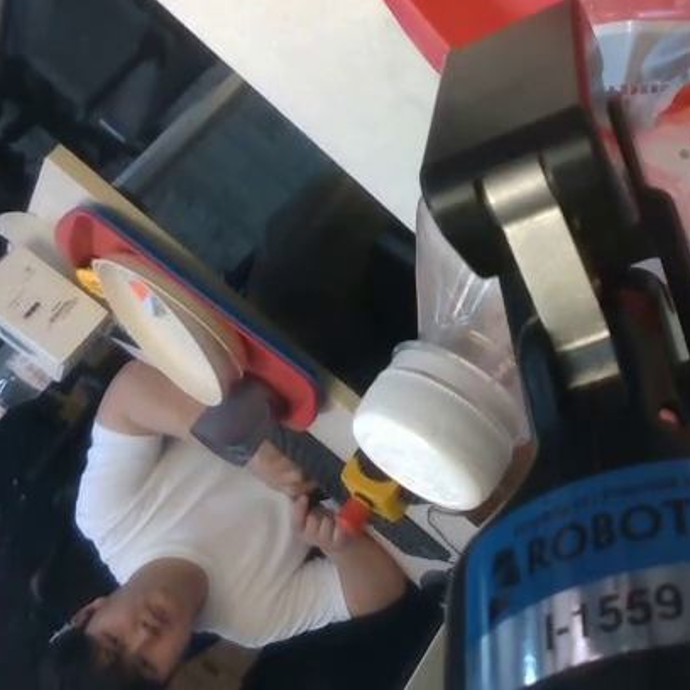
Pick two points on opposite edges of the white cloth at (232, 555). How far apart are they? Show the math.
Actual size ≈ 53.6 cm
Edges: (85, 468), (341, 620)
Size in pixels = sqrt((341 - 85)^2 + (620 - 468)^2) = 298 px
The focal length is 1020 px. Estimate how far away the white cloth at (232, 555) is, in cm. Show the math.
Depth = focal length * actual size / size in pixels = 1020 * 53.6 / 298 = 183.5 cm
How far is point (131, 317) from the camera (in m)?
1.33
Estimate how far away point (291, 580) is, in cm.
191.4
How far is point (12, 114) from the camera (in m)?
2.84
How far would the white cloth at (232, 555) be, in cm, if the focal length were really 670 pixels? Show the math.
Depth = focal length * actual size / size in pixels = 670 * 53.6 / 298 = 120.5 cm
